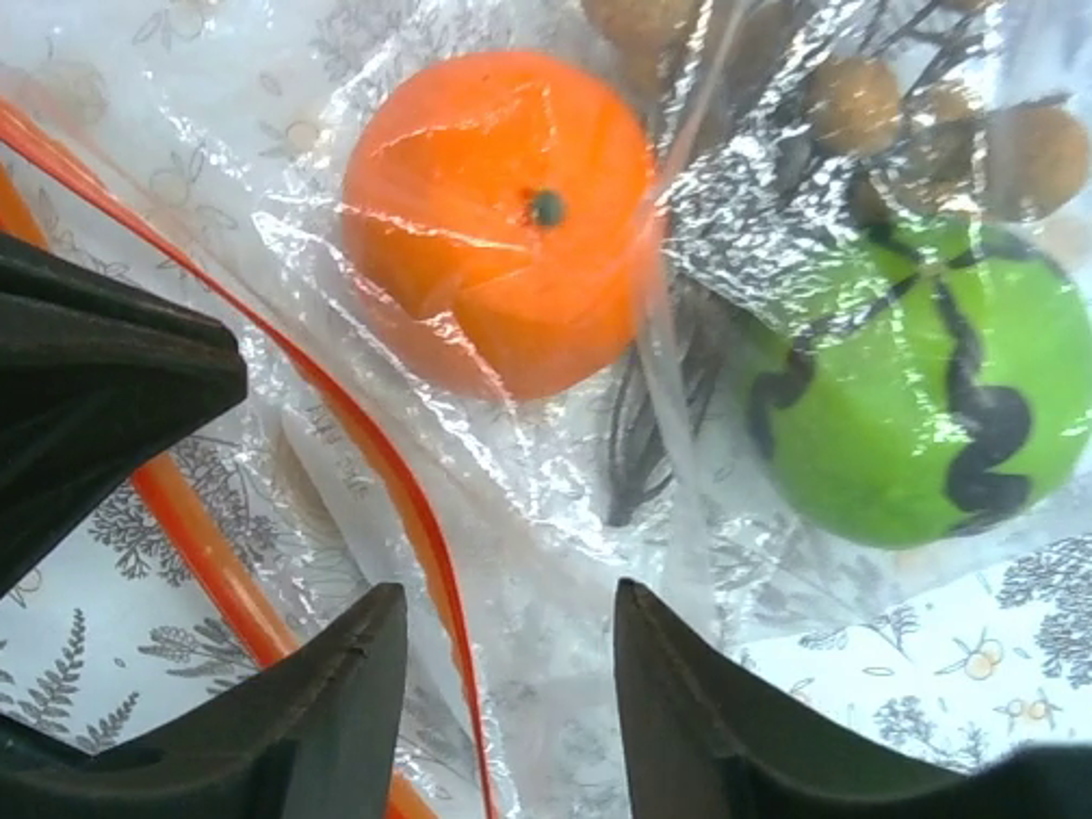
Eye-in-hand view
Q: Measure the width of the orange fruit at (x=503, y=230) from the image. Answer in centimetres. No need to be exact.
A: 6 cm
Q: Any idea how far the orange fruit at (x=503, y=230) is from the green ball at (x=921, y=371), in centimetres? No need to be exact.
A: 9 cm
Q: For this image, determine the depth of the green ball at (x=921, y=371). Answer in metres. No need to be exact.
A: 0.18 m
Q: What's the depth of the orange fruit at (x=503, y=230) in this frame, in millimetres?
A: 164 mm
